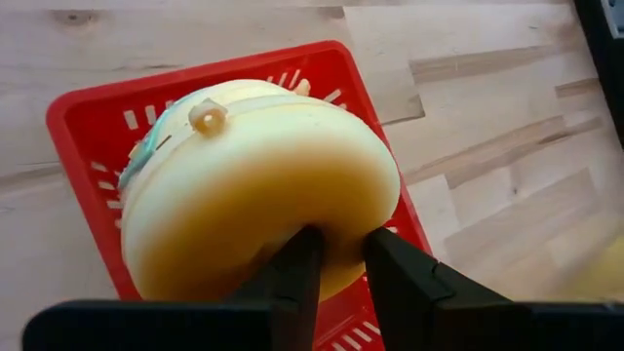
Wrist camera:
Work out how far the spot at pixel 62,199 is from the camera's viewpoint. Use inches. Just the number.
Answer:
5.3
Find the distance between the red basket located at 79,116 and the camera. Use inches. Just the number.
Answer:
3.4
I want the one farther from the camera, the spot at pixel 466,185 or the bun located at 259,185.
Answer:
spot at pixel 466,185
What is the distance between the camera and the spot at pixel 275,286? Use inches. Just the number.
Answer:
2.5
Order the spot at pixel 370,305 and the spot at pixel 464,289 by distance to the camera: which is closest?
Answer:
spot at pixel 464,289
